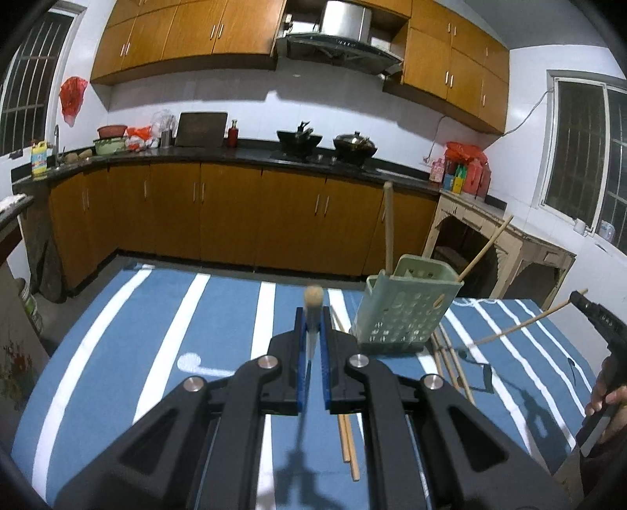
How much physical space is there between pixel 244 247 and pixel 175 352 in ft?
4.247

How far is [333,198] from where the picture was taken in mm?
1423

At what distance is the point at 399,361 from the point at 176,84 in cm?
229.9

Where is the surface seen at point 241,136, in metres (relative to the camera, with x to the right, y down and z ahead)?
(-0.567, -0.945, 1.678)

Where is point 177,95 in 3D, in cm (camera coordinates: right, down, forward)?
(-112.3, -133.5, 143.1)

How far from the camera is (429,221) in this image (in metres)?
1.533

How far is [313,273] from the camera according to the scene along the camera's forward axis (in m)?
1.694

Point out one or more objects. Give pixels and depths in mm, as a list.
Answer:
- green holder [404,310]: 304 mm
- blue cloth [220,334]: 325 mm

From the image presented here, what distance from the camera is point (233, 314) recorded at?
37.0 cm

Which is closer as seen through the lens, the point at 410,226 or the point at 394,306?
the point at 394,306

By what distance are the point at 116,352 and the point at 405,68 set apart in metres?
1.974

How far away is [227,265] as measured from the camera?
1.625m

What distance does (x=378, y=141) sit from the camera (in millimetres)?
1792

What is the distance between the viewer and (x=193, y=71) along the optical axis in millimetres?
1358

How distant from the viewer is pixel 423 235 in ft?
5.186

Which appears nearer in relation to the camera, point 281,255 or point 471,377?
point 471,377

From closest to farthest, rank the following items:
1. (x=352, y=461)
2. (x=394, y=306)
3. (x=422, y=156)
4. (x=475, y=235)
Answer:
(x=352, y=461), (x=394, y=306), (x=475, y=235), (x=422, y=156)

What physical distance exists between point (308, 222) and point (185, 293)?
1.151 metres
